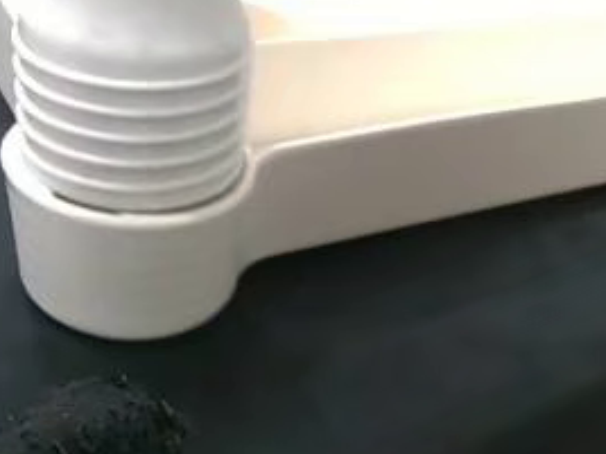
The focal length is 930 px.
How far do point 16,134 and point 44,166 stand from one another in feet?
0.055

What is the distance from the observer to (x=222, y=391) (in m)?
0.200

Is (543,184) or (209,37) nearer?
(209,37)

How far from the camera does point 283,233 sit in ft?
0.770

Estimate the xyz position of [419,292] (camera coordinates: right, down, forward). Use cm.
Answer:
(3.1, 1.7, 23.9)

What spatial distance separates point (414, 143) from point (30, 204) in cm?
9.8

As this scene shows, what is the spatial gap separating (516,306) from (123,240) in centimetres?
10.6

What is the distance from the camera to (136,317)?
0.679 feet

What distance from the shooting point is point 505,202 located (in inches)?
10.81

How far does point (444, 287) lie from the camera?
0.796 ft

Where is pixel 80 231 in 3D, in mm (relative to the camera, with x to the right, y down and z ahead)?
(-46, 1, 196)

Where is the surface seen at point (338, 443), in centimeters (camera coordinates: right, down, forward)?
(0.8, 4.7, 19.3)

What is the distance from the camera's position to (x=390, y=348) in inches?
8.64

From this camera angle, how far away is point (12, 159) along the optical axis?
0.678ft

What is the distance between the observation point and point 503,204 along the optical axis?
10.90 inches

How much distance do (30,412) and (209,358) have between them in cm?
12.4

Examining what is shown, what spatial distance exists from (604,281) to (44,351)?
0.152 m

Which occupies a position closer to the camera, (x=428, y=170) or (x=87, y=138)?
(x=87, y=138)

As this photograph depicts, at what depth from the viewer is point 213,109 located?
0.623 feet

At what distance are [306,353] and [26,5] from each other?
0.094 meters
